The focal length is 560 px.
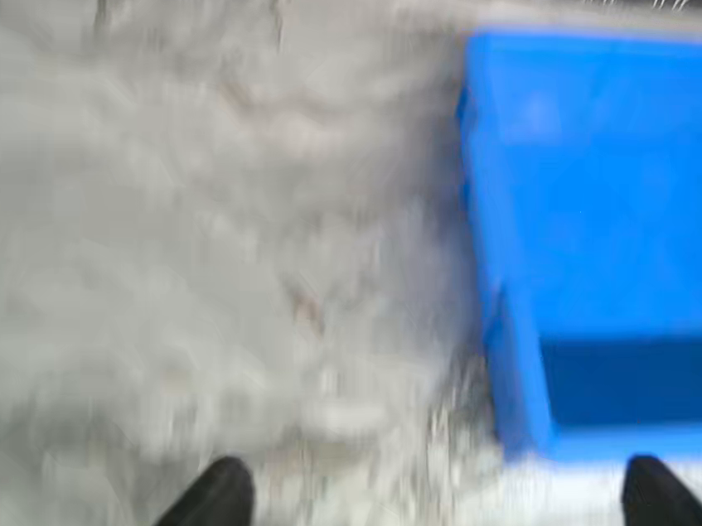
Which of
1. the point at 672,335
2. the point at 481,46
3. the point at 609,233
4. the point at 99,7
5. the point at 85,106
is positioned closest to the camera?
the point at 481,46

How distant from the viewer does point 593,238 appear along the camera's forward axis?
1.243 ft

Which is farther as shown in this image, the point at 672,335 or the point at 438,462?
the point at 672,335

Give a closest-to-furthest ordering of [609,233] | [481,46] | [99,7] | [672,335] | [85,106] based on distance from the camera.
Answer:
1. [481,46]
2. [672,335]
3. [609,233]
4. [85,106]
5. [99,7]

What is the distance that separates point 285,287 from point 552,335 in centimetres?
17.2

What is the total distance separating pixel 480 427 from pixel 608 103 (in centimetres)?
23.3

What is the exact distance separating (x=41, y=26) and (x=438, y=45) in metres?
0.308

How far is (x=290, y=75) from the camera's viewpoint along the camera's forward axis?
43.7 cm

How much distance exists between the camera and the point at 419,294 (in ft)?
1.200

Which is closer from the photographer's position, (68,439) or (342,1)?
(68,439)

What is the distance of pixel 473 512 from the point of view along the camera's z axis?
31.8 cm

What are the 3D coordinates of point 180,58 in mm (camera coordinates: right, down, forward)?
(-129, -150, 439)

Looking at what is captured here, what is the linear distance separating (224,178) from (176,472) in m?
0.171

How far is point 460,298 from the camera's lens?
366mm

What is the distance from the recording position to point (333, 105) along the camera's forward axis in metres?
0.426

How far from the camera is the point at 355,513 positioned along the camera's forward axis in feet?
1.043

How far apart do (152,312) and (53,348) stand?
0.167 feet

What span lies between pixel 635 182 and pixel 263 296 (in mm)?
285

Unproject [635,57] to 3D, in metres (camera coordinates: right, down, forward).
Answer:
(0.194, -0.130, 0.340)

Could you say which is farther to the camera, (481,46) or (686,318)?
(686,318)

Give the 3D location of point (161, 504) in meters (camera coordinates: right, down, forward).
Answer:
(-0.091, 0.110, 0.319)

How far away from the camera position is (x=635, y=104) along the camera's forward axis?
1.241ft

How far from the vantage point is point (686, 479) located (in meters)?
0.324
